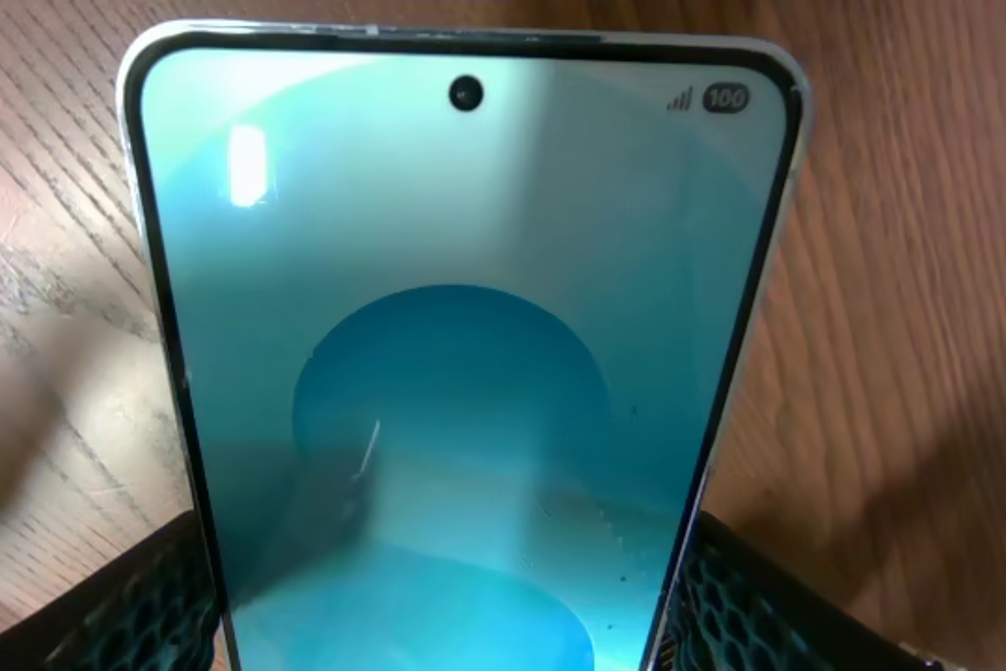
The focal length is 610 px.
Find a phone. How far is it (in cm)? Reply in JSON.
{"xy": [459, 213], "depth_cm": 6.7}
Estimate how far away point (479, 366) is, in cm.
7.5
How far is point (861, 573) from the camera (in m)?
0.355
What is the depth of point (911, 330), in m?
0.281
